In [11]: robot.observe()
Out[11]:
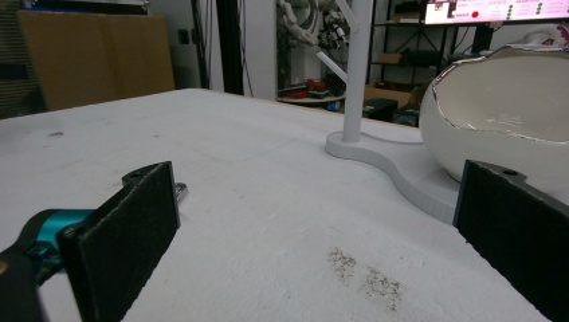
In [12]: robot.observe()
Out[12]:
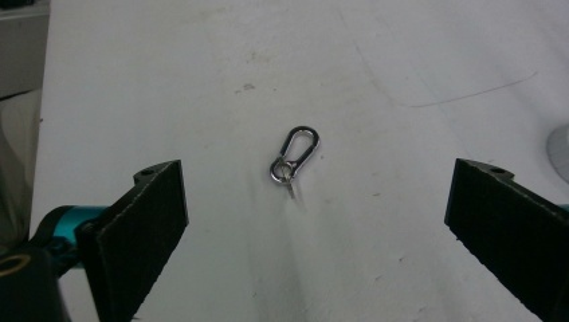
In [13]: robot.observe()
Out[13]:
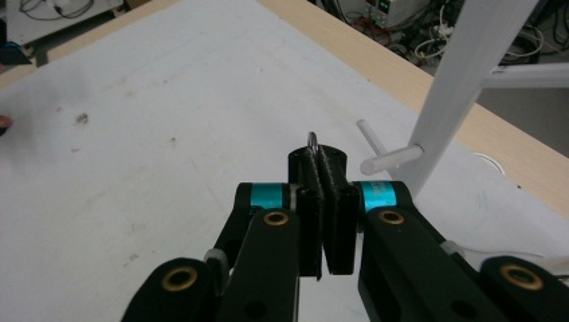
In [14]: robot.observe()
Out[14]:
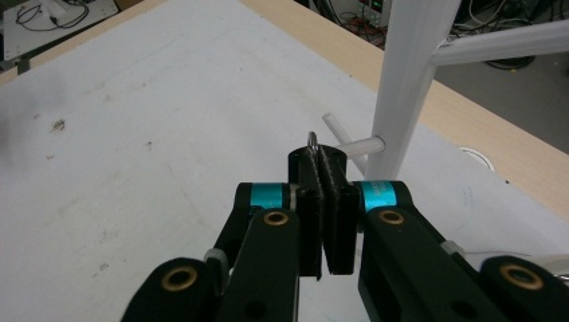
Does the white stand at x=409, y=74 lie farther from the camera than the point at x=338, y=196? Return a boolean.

true

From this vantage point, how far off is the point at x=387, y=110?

129 mm

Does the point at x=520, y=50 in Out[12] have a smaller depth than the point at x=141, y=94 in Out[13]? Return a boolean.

true

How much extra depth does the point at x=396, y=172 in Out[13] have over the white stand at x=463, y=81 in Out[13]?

80 mm

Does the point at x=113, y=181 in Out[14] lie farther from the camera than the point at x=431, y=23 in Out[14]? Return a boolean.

true

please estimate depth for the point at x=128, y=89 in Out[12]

235 mm

